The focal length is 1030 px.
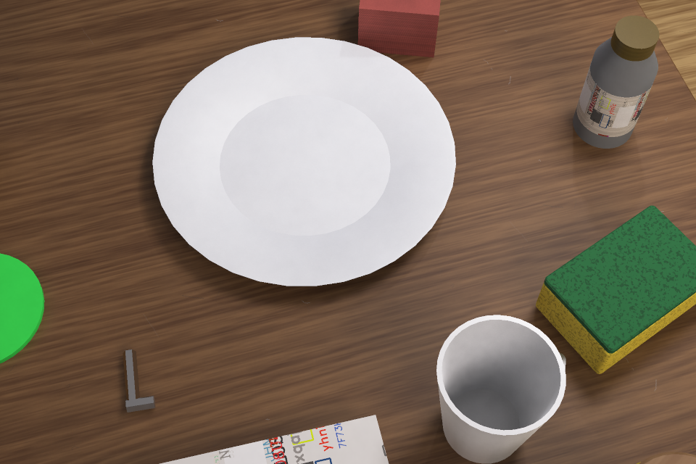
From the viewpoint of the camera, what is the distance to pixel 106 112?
79.2 cm

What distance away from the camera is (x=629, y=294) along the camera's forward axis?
67.2 cm

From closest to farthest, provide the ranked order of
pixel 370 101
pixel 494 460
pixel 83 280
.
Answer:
pixel 494 460
pixel 83 280
pixel 370 101

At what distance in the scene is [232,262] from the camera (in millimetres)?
708

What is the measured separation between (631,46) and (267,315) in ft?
1.009

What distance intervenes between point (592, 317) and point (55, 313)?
360 mm

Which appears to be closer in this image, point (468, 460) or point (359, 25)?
point (468, 460)

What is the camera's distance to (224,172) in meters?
0.761

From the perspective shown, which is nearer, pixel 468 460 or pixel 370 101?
pixel 468 460

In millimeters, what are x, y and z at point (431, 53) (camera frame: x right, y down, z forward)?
(67, -142, 820)

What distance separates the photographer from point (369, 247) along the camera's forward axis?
2.360 ft

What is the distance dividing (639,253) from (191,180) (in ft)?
1.046

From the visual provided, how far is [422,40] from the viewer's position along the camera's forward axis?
80.9cm

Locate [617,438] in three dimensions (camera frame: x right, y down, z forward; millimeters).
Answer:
(174, 133, 663)

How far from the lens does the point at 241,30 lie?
0.837 meters

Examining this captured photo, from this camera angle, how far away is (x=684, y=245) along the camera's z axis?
691 mm

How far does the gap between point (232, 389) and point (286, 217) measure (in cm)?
13.4

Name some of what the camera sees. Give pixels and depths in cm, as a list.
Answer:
- cup (496, 386): 66.9 cm
- sponge (622, 288): 67.4 cm
